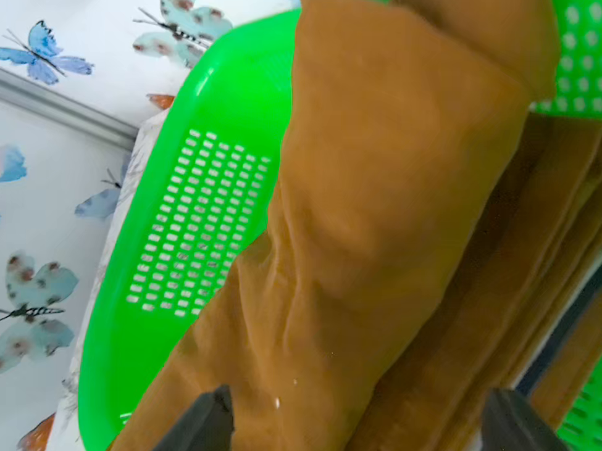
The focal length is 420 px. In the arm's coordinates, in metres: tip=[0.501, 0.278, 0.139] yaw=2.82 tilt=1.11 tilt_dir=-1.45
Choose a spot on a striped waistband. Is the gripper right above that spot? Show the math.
Striped waistband: at (583, 307)
Spot straight below the gripper: (538, 422)
Gap right in the image ≈ 0.033 m
Gap up in the image ≈ 0.034 m
Image right, in the arm's axes = (cos(yaw), sin(yaw)) = (cos(2.82), sin(2.82)) = (-0.949, 0.316)
Image up, in the arm's axes = (-sin(yaw), cos(yaw)) = (-0.316, -0.949)
Move = gap right × image right + gap up × image up = 0.033 × (-0.949, 0.316) + 0.034 × (-0.316, -0.949) = (-0.042, -0.022) m
Goal = tip + move = (0.501, 0.278) + (-0.042, -0.022) = (0.459, 0.256) m
Distance to move = √((-0.042)² + (-0.022)²) = 0.047 m
Lined up (within 0.02 m)? 0.047 ≥ 0.02, so no
